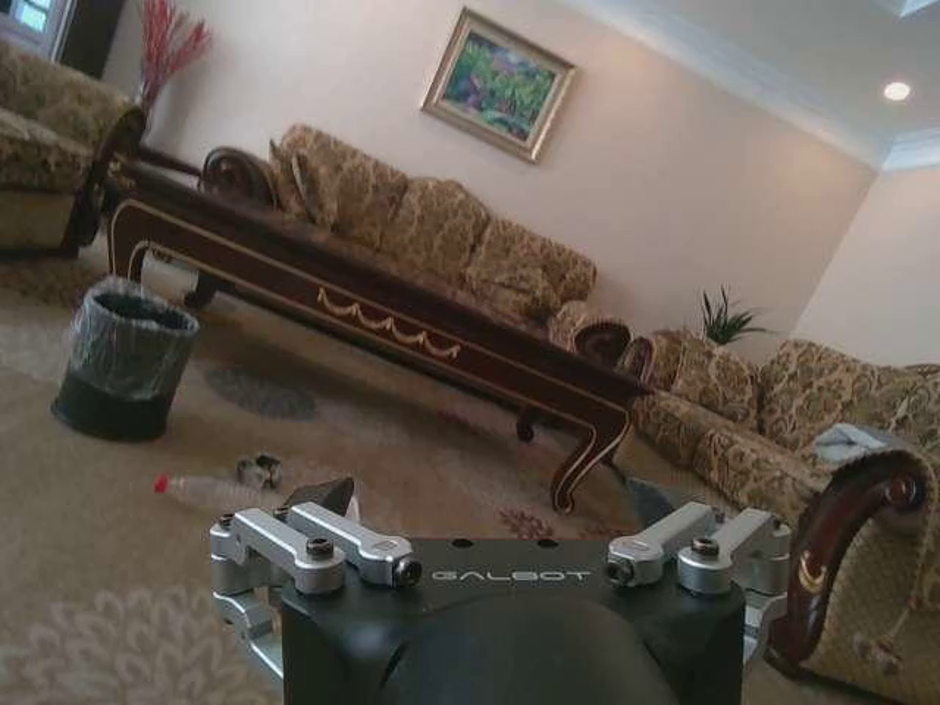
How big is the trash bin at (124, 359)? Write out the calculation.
True size ≈ 34.2 cm
Endpoints: (99, 437), (146, 292)
Apparent size = sqrt((146 - 99)^2 + (437 - 292)^2) = 152 px
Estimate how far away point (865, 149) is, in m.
3.796
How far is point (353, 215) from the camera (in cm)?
328.1
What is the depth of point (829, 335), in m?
3.682
